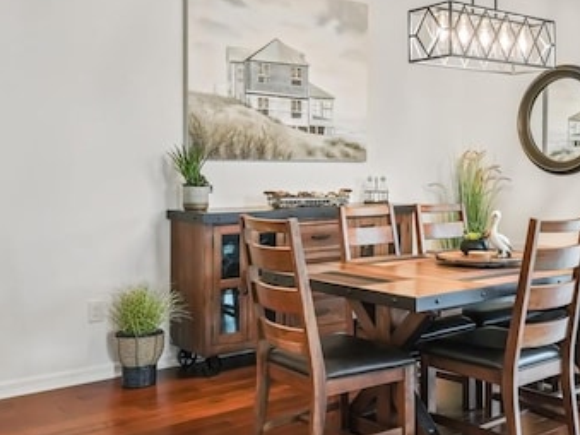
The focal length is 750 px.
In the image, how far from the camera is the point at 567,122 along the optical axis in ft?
17.2

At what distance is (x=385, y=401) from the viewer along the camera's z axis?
3.23m

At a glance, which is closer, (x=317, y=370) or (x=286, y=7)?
(x=317, y=370)

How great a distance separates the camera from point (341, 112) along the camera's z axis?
522 cm

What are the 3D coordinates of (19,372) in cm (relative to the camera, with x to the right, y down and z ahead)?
(-139, 80, 410)

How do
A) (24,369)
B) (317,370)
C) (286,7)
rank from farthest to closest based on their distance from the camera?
(286,7)
(24,369)
(317,370)

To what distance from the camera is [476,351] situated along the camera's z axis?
2968mm

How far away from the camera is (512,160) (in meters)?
5.68

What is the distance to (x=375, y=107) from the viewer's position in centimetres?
546

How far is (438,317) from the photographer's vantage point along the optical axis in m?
3.55

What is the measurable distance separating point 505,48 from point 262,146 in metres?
1.78

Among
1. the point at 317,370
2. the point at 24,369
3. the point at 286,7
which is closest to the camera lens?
the point at 317,370

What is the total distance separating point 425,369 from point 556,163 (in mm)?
2756

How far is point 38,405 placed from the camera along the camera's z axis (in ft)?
12.8

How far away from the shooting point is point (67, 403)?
3907 millimetres

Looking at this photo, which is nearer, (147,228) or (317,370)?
(317,370)

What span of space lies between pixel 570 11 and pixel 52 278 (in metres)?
3.89

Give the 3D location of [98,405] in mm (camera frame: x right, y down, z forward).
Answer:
(-936, 921, 3863)

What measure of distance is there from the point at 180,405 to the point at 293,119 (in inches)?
80.1

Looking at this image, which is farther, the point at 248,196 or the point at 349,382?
the point at 248,196

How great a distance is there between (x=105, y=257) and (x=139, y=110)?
86cm

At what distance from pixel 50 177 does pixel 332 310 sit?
5.90ft

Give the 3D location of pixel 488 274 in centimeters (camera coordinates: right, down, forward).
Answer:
(83, 24, 308)
